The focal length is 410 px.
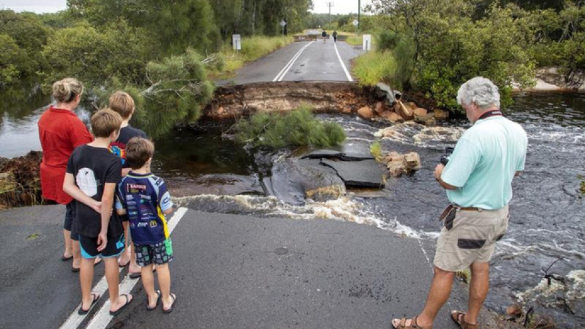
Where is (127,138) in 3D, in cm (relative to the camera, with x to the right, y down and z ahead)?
(-174, -27, 428)

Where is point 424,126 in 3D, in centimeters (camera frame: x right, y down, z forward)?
(481, -138, 1480)

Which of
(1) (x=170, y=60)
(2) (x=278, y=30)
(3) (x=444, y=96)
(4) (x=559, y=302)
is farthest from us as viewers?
(2) (x=278, y=30)

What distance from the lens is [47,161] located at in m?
4.18

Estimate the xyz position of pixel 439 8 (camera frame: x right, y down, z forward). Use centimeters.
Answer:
(595, -631, 1641)

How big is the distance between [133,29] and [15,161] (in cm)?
1099

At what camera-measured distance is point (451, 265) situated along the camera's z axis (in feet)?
11.0

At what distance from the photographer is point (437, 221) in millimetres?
6848

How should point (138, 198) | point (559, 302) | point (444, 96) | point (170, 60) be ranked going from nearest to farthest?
point (138, 198)
point (559, 302)
point (170, 60)
point (444, 96)

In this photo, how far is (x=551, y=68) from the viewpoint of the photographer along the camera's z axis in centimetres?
2756

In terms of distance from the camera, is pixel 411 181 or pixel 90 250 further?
pixel 411 181

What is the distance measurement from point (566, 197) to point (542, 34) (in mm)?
29528

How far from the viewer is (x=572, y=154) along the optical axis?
11.4 m

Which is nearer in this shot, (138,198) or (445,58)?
(138,198)

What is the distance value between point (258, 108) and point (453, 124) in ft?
24.7

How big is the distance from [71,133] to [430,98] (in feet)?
49.1

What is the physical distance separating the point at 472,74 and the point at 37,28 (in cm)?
2879

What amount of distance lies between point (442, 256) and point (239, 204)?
4.12 meters

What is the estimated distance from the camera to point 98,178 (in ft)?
11.7

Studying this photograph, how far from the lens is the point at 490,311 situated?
4109mm

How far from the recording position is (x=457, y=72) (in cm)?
1580

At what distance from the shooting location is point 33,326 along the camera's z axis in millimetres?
3602

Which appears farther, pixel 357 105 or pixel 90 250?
pixel 357 105
